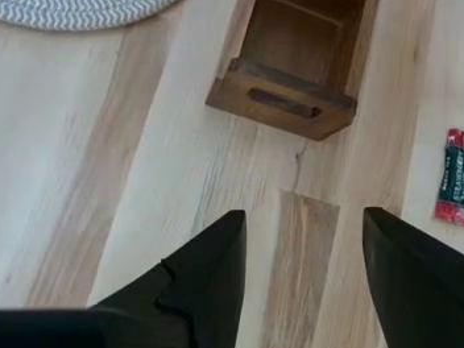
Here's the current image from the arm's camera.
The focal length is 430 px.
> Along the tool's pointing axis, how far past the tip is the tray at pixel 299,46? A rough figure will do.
Around 19 centimeters forward.
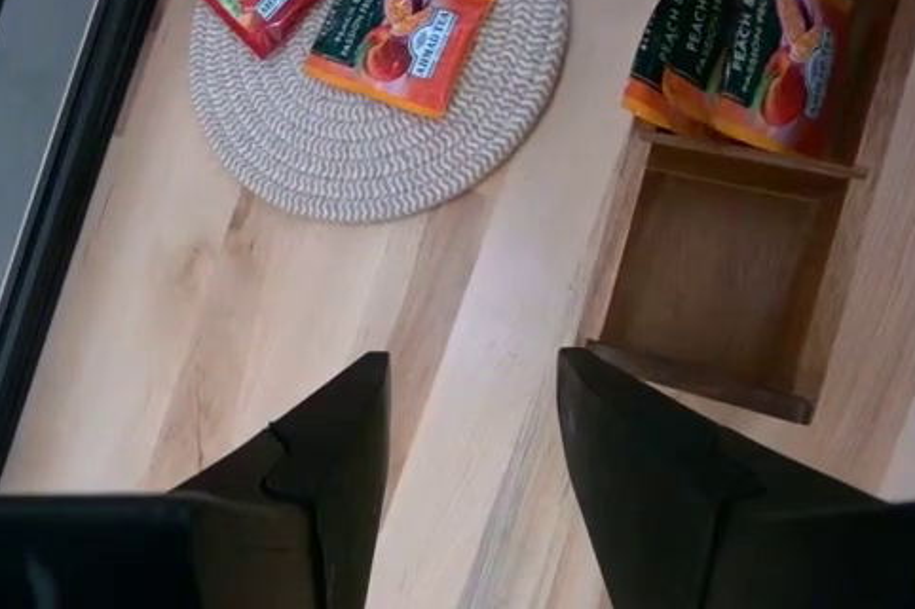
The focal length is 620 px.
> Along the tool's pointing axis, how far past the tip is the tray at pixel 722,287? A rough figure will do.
Around 13 centimeters forward.
